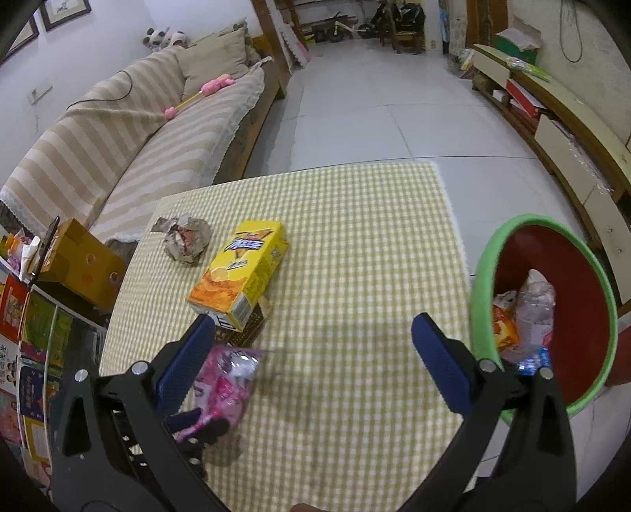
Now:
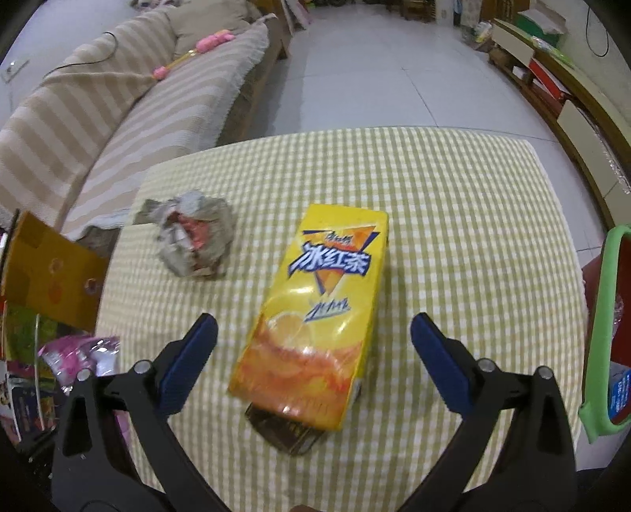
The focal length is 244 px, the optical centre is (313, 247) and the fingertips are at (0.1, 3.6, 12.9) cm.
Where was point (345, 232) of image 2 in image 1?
[256, 232]
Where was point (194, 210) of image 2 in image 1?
[185, 224]
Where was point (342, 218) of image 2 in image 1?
[257, 226]
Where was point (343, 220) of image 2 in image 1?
[257, 226]
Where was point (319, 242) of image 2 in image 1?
[241, 237]
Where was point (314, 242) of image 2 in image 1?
[239, 237]
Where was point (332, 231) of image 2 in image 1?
[250, 232]
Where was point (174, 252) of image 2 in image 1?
[173, 244]
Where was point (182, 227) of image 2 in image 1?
[179, 233]
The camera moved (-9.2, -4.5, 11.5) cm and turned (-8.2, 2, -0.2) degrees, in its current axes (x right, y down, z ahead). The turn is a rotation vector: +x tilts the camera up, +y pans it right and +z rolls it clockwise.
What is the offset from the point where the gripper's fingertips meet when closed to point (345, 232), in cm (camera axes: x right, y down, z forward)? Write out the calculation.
Same point in image 1: (256, 232)
Lens distortion: small
Corrected for the turn = (256, 232) rotated by (8.2, -2, 0.2) degrees = (246, 196)
Disparity in x = 246 - 345 = -99 px
Pixels from centre = 246 - 313 = -67 px
Depth = (focal length × move right - pixels from centre × move ahead) / disparity = (244 × (-9.2) - (-67) × 11.5) / (-99) = (-2244.8 - (-770.5)) / (-99) = -1474.3 / (-99) = 14.9 cm
Right of the camera = (x - centre x) × depth / focal length = (345 - 313) × 14.9 / 244 = 2.0 cm
Down from the camera = (y - centre y) × depth / focal length = (232 - 247) × 14.9 / 244 = -0.9 cm
Offset = (right, down, depth) - fingertips = (2.0, -0.9, 14.9) - (0.1, 3.6, 12.9) = (1.9, -4.5, 2.0) cm
Is that point where the fingertips would close? no
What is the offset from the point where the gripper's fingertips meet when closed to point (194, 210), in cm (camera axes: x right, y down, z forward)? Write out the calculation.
Same point in image 1: (185, 224)
Lens distortion: too large to triangulate
Estimated depth ≈ 16.1 cm
Right of the camera ≈ -8.7 cm
Down from the camera ≈ -2.6 cm
Offset = (right, down, depth) - fingertips = (-8.7, -2.6, 16.1) - (0.1, 3.6, 12.9) = (-8.8, -6.2, 3.2) cm
Is that point where the fingertips would close? no
